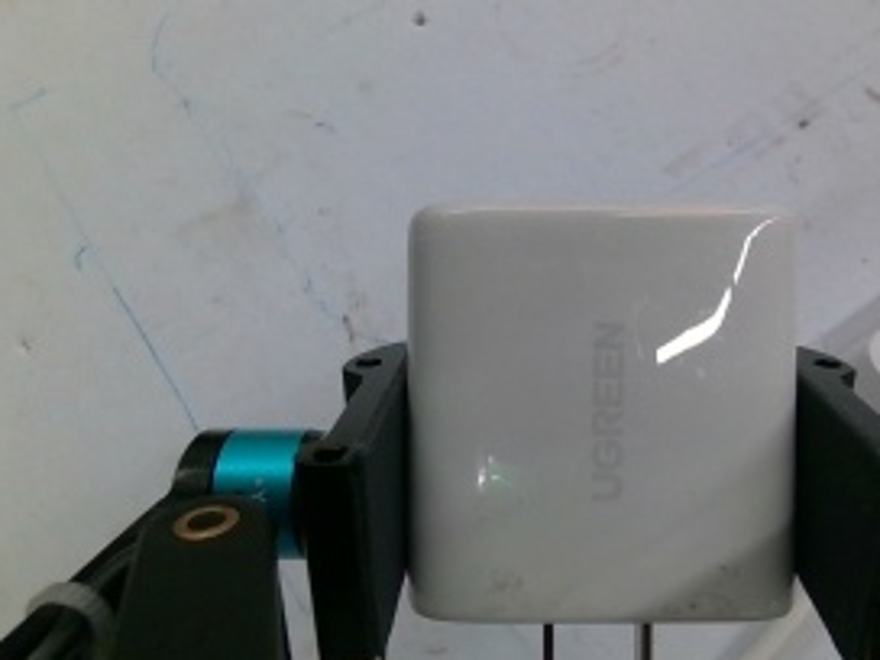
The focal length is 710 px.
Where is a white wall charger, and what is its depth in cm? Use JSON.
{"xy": [600, 318], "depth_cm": 9.0}
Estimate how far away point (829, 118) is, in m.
0.261
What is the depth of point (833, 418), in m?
0.085
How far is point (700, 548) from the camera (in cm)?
9.1
